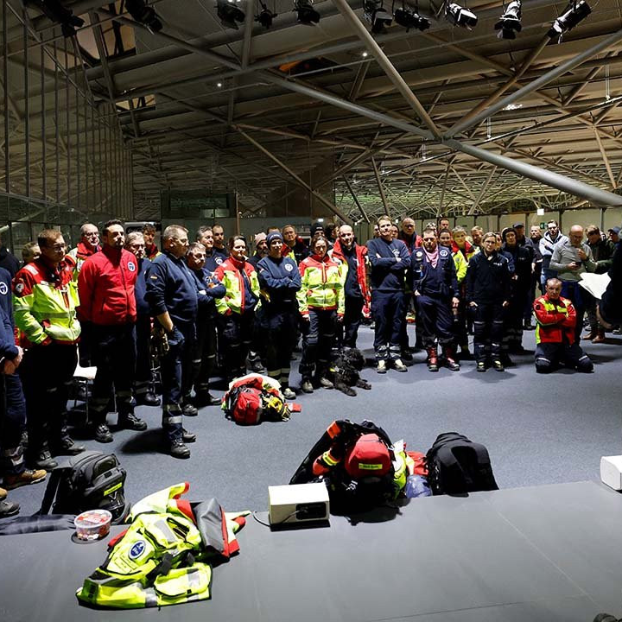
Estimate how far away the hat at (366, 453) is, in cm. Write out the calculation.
Edge pixels: (345, 464), (393, 464)
Real span ~ 25.7 cm
Span in the image = 393 - 345 = 48 px
Focal length ~ 560 px
Depth = focal length * real span / span in the image = 560 * 25.7 / 48 = 299.8 cm
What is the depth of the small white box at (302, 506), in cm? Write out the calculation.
Edge pixels: (268, 506), (329, 506)
Real span ~ 32.0 cm
Span in the image = 329 - 268 = 61 px
Depth = focal length * real span / span in the image = 560 * 32.0 / 61 = 293.8 cm
